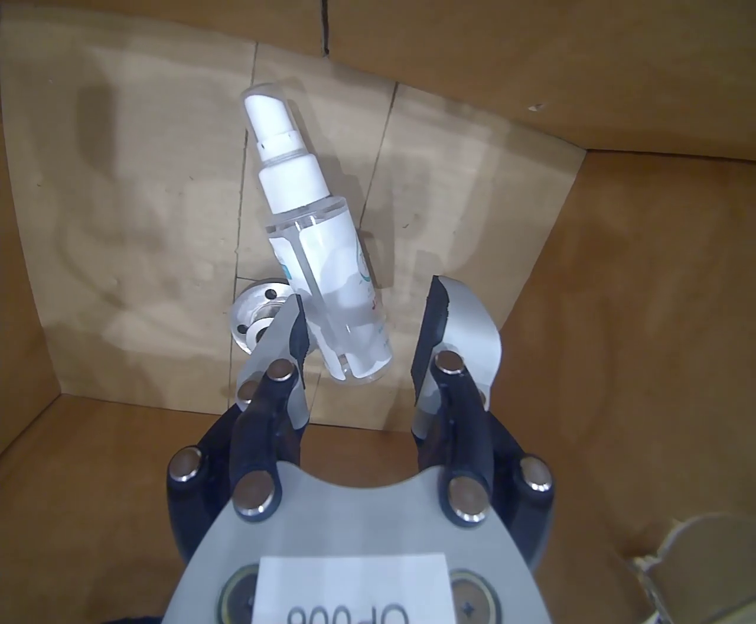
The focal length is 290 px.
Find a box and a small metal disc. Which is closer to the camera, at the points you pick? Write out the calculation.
Box: at (649, 237), depth ≈ 11.4 cm
Small metal disc: at (253, 312), depth ≈ 16.6 cm
Comparison: 11.4 < 16.6
Answer: box
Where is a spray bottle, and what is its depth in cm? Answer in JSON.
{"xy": [330, 278], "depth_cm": 12.5}
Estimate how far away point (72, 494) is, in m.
0.14
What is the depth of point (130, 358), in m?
0.18
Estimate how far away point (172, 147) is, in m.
0.13
